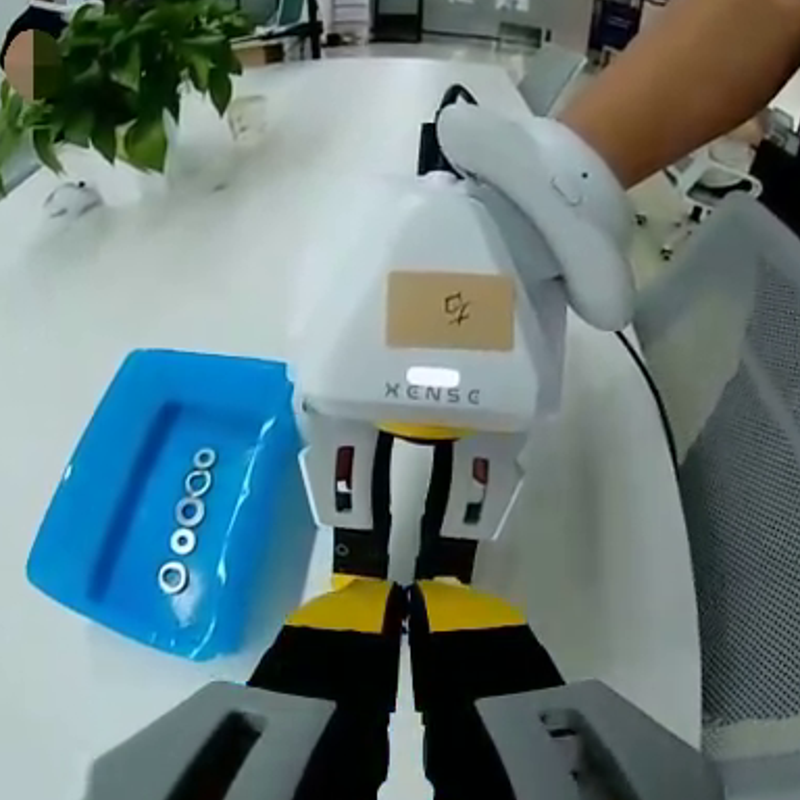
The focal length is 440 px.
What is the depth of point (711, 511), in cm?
26.1
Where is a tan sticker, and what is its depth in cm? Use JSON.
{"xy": [438, 309], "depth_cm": 8.6}
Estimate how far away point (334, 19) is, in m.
4.461
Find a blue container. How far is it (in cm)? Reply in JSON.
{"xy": [173, 403], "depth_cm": 27.9}
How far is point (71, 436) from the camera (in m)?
0.265
